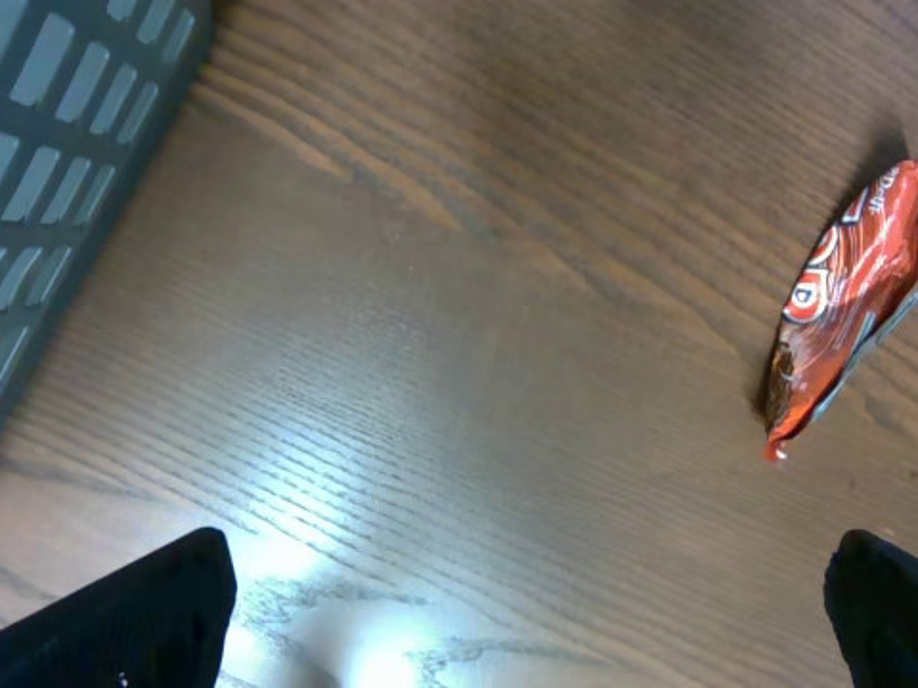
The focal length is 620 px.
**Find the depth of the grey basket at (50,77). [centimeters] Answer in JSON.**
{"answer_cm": 18.1}

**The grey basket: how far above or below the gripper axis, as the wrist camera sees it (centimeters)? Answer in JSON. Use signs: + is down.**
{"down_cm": -6.3}

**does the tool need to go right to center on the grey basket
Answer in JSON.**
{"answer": false}

